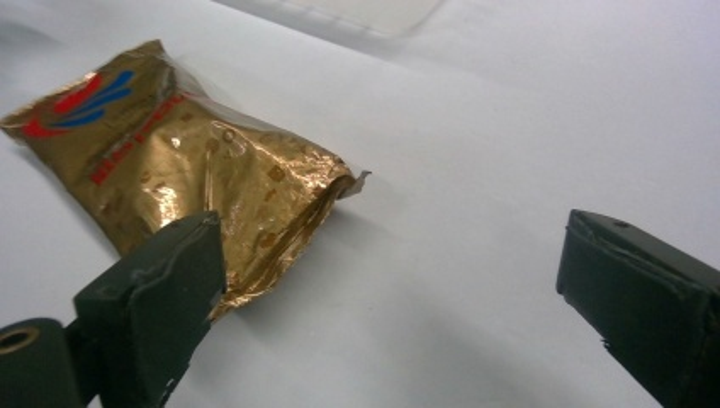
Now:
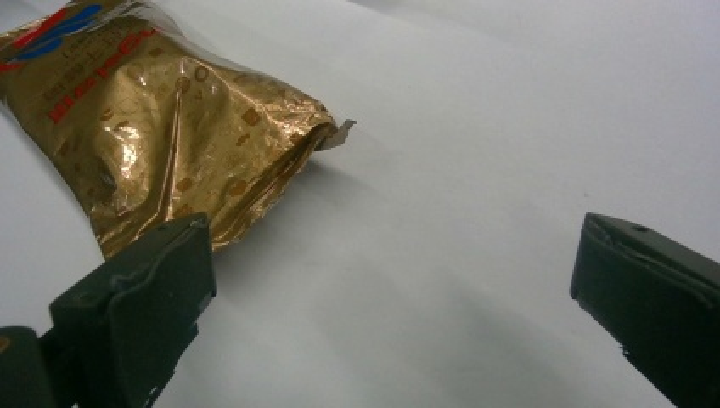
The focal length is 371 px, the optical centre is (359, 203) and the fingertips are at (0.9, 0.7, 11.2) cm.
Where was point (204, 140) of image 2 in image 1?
[235, 196]
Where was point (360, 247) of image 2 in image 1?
[381, 287]
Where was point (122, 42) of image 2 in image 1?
[156, 109]
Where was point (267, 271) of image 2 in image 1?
[296, 314]
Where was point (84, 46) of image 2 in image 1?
[125, 117]
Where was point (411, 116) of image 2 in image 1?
[420, 160]
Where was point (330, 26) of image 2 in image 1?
[338, 75]
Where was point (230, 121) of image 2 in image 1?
[257, 178]
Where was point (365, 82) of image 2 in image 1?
[375, 129]
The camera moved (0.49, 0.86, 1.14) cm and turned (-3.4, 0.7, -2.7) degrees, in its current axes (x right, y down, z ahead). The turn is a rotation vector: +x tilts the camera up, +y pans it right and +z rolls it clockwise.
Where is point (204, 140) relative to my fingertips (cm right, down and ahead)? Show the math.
Match in image 1: (235, 196)
Lens distortion: small
With the camera's turn undone = (235, 196) rotated by (3.4, -0.7, 2.7) degrees = (231, 168)
Disparity in y = 168 - 140 = 28 px
Pixels from centre = 168 - 203 = -35 px
Depth = (focal length * move down - pixels from centre * move ahead) / disparity = (371 * 0.86 - (-35) * 1.14) / 28 = (319.06 - (-39.9)) / 28 = 358.96 / 28 = 12.8 cm
Right of the camera = (x - centre x) * depth / focal length = (204 - 359) * 12.8 / 371 = -5.3 cm
Down from the camera = (y - centre y) * depth / focal length = (140 - 203) * 12.8 / 371 = -2.2 cm
From the fingertips = (right, down, depth) - fingertips = (-5.3, -2.2, 12.8) - (0.9, 0.7, 11.2) = (-6.2, -2.9, 1.6) cm
Between the fingers? no
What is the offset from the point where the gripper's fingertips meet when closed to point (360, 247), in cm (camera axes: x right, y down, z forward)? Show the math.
Match in image 1: (381, 287)
Lens distortion: small
With the camera's turn undone = (381, 287) rotated by (3.4, -0.7, 2.7) degrees = (373, 265)
Disparity in y = 265 - 247 = 18 px
Pixels from centre = 265 - 203 = 62 px
Depth = (focal length * move down - pixels from centre * move ahead) / disparity = (371 * 0.86 - 62 * 1.14) / 18 = (319.06 - 70.68) / 18 = 248.38 / 18 = 13.8 cm
Right of the camera = (x - centre x) * depth / focal length = (360 - 359) * 13.8 / 371 = 0.0 cm
Down from the camera = (y - centre y) * depth / focal length = (247 - 203) * 13.8 / 371 = 1.6 cm
From the fingertips = (right, down, depth) - fingertips = (0.0, 1.6, 13.8) - (0.9, 0.7, 11.2) = (-0.9, 0.9, 2.6) cm
Between the fingers? no
